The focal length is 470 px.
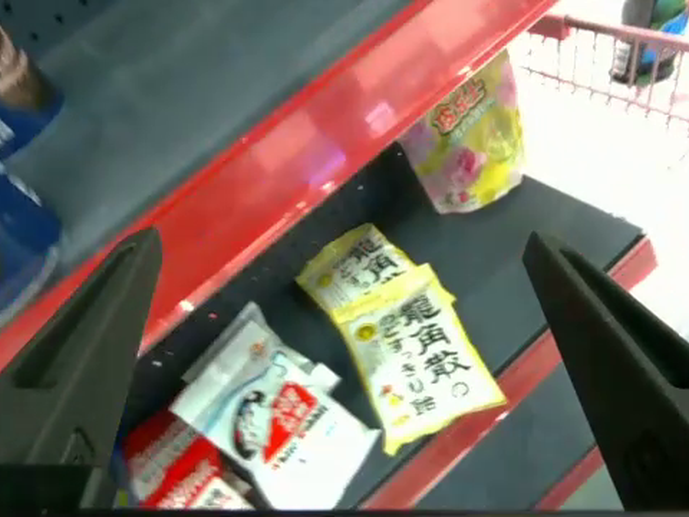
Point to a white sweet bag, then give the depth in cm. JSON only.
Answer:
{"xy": [269, 410], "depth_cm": 52.6}

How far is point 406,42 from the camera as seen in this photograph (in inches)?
7.79

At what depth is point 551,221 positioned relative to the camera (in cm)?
60.4

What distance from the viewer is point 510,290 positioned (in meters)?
0.57

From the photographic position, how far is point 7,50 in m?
0.24

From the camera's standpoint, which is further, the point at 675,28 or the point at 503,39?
the point at 675,28

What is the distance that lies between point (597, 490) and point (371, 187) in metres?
0.67

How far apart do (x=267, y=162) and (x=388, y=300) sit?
1.369 ft

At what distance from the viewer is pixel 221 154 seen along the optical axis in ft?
0.59

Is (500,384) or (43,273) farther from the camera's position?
(500,384)

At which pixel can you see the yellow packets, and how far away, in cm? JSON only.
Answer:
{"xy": [405, 352], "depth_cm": 53.5}

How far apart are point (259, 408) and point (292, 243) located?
22.5 cm

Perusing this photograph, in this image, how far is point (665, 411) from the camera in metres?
0.08

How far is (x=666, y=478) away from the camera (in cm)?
8.0

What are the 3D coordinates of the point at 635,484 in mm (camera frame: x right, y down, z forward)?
(52, 40, 88)

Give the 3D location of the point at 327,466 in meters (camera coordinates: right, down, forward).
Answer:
(-0.018, 0.219, 0.497)

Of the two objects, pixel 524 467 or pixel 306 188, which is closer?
pixel 306 188

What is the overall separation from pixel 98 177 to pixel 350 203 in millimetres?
482

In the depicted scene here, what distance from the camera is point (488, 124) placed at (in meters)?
0.60
